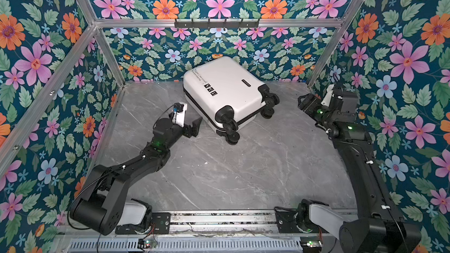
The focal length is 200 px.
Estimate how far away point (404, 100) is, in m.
0.682
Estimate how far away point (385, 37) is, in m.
0.750
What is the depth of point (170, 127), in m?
0.667
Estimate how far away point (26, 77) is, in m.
0.623
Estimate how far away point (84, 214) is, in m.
0.428
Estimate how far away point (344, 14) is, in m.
0.917
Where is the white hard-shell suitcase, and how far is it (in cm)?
(224, 91), 90.1 cm
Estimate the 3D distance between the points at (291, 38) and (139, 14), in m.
0.769
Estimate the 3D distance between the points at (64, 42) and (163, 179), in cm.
68.9
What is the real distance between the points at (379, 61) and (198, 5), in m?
0.774
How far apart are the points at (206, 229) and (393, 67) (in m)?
0.906
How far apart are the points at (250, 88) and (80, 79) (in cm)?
77.1
